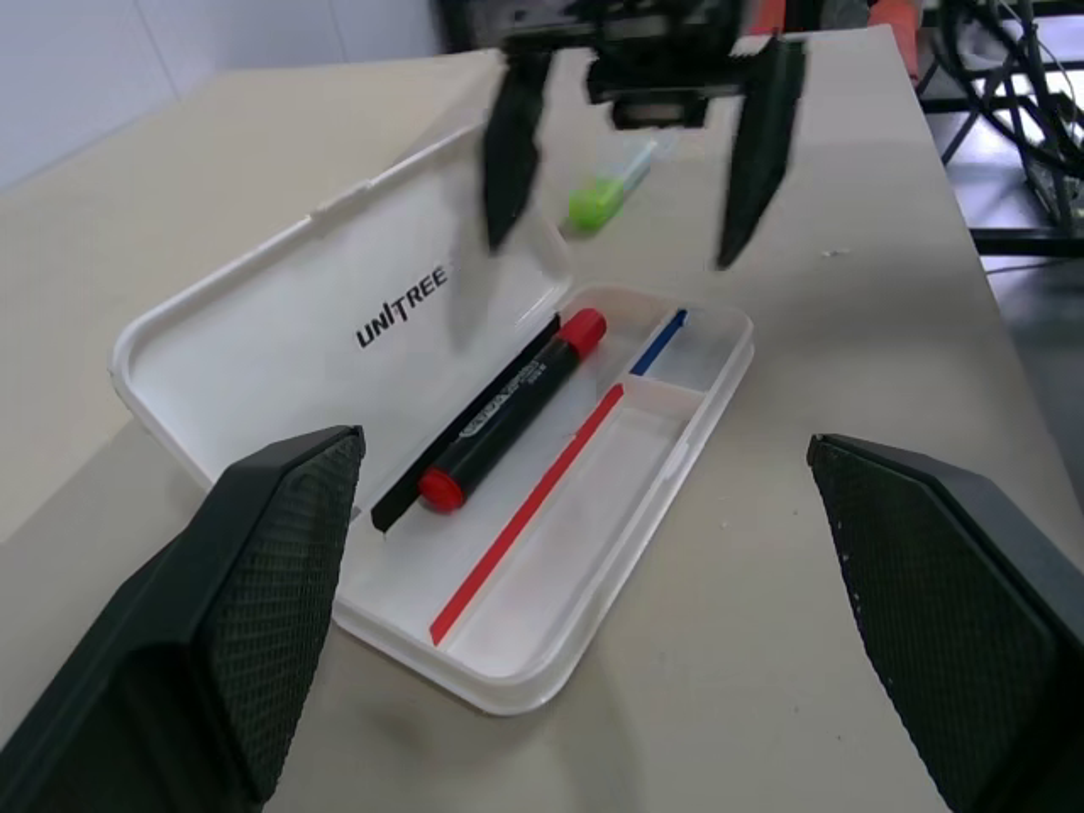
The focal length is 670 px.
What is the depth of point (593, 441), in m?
0.26
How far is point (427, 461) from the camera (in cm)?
24.6
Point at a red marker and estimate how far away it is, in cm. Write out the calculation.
Position in the image: (507, 414)
Endpoints: (497, 393), (531, 424)
Apparent size = √((531 - 497)² + (424 - 393)²) = 46 px
Physical size ≈ 1.8 cm
Distance from the camera = focal length × physical size / apparent size = 670 × 1.8 / 46 = 26.2 cm
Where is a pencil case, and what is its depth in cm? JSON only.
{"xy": [507, 576], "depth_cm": 21.8}
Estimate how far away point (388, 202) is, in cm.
23.3
